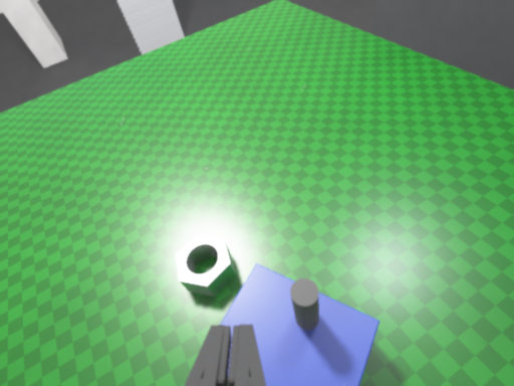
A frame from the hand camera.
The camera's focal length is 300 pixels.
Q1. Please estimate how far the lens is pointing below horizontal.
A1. about 50 deg

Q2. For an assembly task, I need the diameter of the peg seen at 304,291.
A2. about 1.1 cm

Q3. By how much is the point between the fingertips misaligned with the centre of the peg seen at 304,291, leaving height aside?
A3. about 3.0 cm

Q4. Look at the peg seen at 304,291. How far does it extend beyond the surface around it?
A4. about 3.2 cm

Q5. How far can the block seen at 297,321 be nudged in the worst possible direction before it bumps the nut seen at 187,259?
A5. about 2.0 cm

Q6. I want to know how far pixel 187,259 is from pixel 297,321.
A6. about 8.5 cm

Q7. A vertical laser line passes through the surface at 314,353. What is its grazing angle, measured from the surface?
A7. about 90 deg

